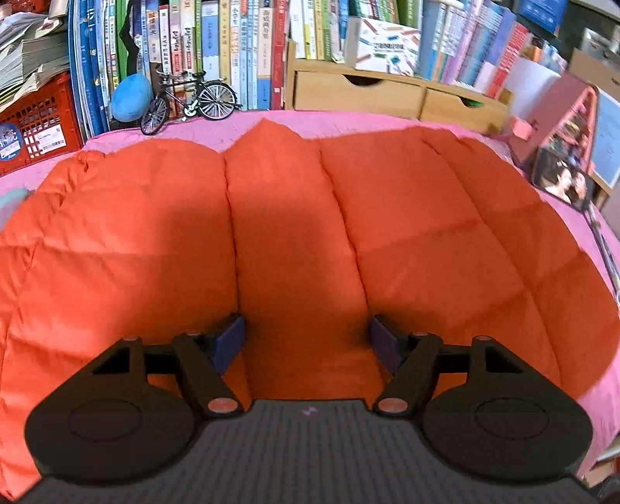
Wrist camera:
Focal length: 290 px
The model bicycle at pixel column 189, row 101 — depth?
15.5 inches
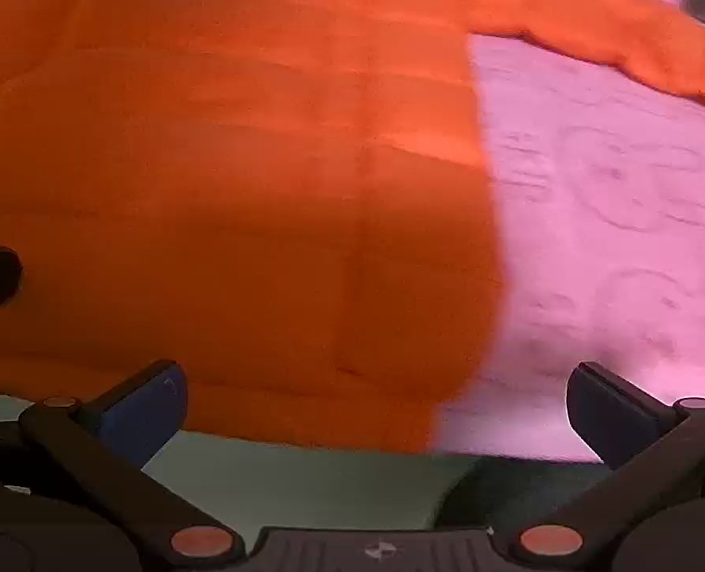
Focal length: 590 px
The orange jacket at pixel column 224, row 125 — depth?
8.7 inches
